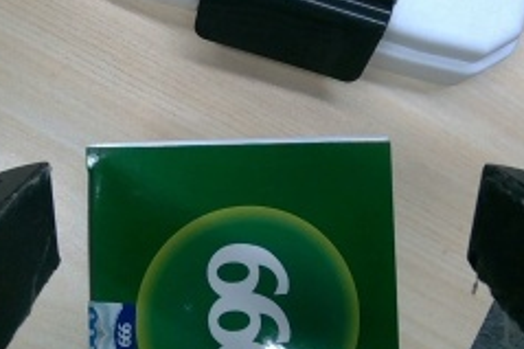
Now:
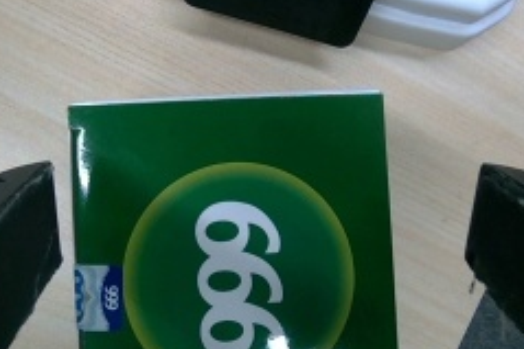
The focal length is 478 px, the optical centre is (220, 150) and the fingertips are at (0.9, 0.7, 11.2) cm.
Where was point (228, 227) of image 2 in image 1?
[239, 269]
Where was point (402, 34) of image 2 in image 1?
[407, 69]
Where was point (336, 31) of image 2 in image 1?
[343, 67]
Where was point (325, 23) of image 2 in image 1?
[333, 58]
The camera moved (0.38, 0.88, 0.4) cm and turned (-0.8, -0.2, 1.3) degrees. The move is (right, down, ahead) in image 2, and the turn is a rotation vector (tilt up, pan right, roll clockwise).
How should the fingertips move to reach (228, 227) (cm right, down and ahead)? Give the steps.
Match in image 1: (239, 269)
Lens distortion: small
Corrected for the turn = (239, 269) rotated by (0.8, 0.2, -1.3) degrees = (243, 261)
Parallax in y = 261 - 227 = 34 px
Pixels from centre = 261 - 150 = 111 px
Depth = (focal length × move down - pixels from centre × move ahead) / parallax = (478 × 0.88 - 111 × 0.4) / 34 = (420.64 - 44.4) / 34 = 376.24 / 34 = 11.1 cm
Right of the camera = (x - centre x) × depth / focal length = (228 - 220) × 11.1 / 478 = 0.2 cm
Down from the camera = (y - centre y) × depth / focal length = (227 - 150) × 11.1 / 478 = 1.8 cm
Offset = (right, down, depth) - fingertips = (0.2, 1.8, 11.1) - (0.9, 0.7, 11.2) = (-0.7, 1.1, -0.1) cm
Between the fingers? maybe
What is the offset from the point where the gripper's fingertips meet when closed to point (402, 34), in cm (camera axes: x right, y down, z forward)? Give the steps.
Match in image 1: (407, 69)
Lens distortion: small
Corrected for the turn = (407, 69) rotated by (0.8, 0.2, -1.3) degrees = (407, 58)
Parallax in y = 58 - 34 = 24 px
Pixels from centre = 58 - 150 = -92 px
Depth = (focal length × move down - pixels from centre × move ahead) / parallax = (478 × 0.88 - (-92) × 0.4) / 24 = (420.64 - (-36.8)) / 24 = 457.44 / 24 = 19.1 cm
Right of the camera = (x - centre x) × depth / focal length = (402 - 220) × 19.1 / 478 = 7.3 cm
Down from the camera = (y - centre y) × depth / focal length = (34 - 150) × 19.1 / 478 = -4.6 cm
Offset = (right, down, depth) - fingertips = (7.3, -4.6, 19.1) - (0.9, 0.7, 11.2) = (6.4, -5.3, 7.9) cm
Between the fingers? no
